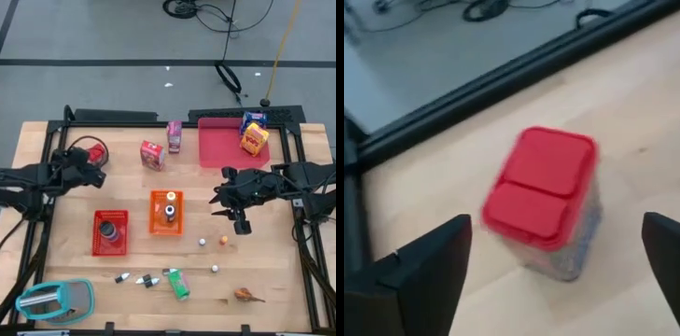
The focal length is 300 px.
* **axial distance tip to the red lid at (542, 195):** 41 millimeters
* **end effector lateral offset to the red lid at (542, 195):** Left by 3 millimeters
